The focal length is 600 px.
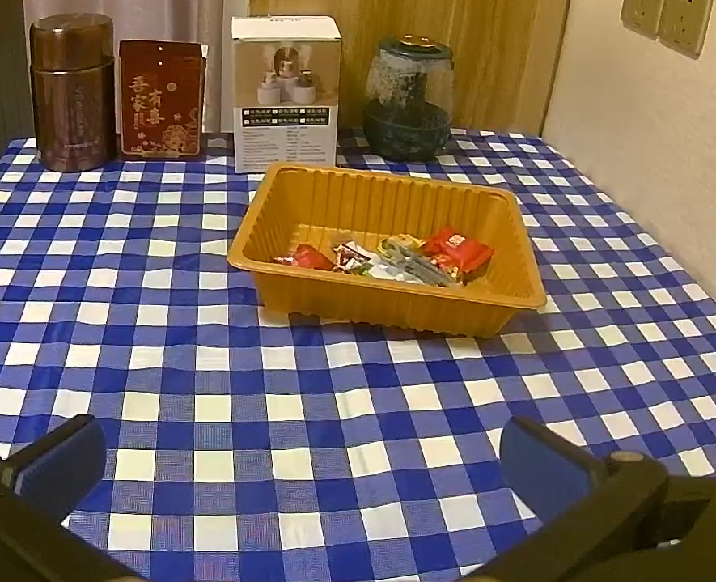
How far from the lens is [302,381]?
0.483m

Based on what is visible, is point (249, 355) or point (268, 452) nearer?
point (268, 452)

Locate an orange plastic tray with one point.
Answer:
[385,203]

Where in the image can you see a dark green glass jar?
[409, 98]

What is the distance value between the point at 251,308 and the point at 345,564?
0.879 ft

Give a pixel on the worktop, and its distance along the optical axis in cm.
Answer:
(239,377), 47.8 cm

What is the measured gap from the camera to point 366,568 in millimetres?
351

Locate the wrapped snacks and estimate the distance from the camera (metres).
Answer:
(393, 257), 0.591 metres

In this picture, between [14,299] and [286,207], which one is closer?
[14,299]

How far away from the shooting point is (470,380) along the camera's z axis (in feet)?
1.654

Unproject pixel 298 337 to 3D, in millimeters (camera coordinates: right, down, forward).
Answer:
(-51, 41, 524)

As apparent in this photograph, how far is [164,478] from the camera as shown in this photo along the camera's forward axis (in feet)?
1.259

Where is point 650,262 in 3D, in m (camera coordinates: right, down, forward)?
(0.369, -0.033, 0.695)

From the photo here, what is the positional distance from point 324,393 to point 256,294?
0.139 m

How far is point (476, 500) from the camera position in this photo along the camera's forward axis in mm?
401

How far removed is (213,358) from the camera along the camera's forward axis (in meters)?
0.489

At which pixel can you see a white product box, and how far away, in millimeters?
(285, 94), 716 millimeters

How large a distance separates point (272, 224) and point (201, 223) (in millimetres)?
104

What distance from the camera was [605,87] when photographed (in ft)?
2.689

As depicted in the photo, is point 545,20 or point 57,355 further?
point 545,20

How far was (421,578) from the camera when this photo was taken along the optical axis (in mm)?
347

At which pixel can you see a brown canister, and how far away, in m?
[74,90], 0.659 m

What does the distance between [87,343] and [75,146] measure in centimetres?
34.7
